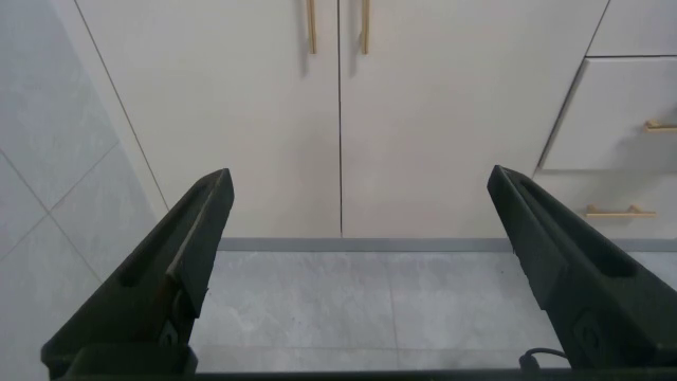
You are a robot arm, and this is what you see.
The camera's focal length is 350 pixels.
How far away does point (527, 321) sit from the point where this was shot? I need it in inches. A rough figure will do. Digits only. 32
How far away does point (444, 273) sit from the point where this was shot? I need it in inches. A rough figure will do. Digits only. 36
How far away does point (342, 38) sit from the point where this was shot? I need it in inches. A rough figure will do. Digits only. 22
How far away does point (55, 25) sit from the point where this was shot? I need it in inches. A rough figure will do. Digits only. 21
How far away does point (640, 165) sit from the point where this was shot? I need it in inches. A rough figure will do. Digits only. 29
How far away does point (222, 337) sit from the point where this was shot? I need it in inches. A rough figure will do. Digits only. 32
